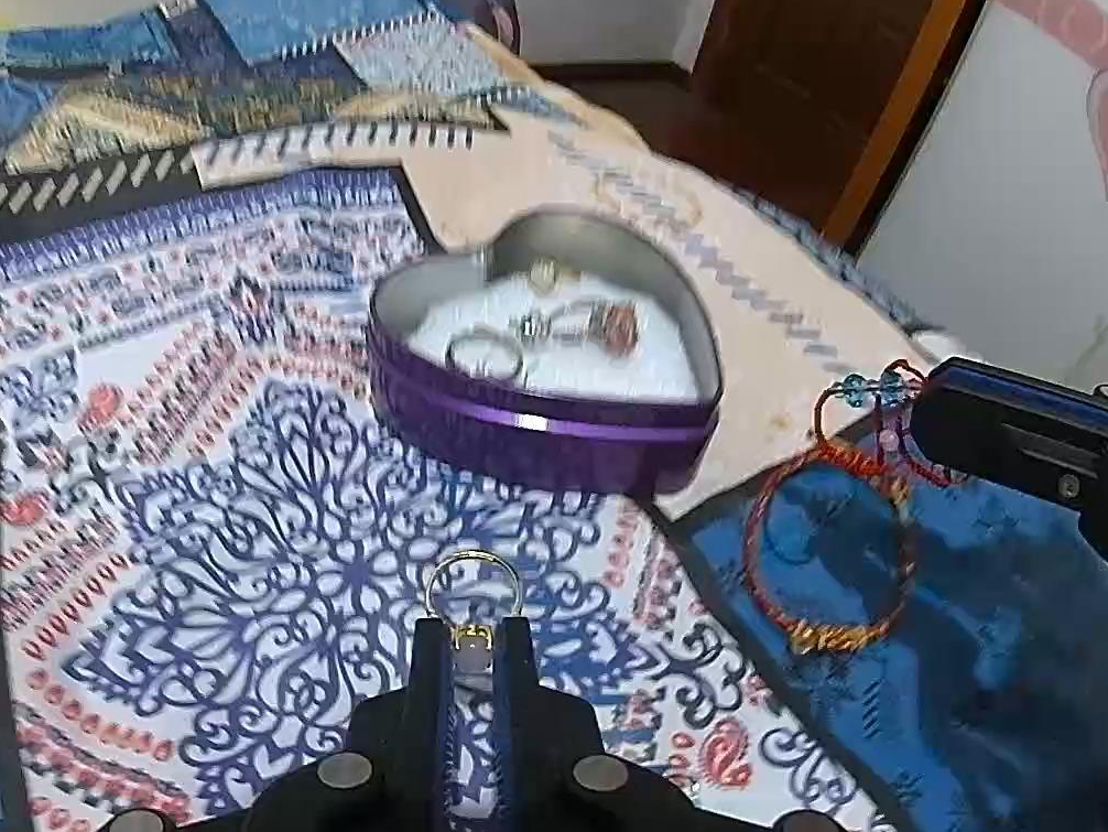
the patterned bedspread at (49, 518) range from camera: 6 inches
depth reading for the purple heart-shaped jewelry box: 7 inches
width of the purple heart-shaped jewelry box in scene: 4 inches
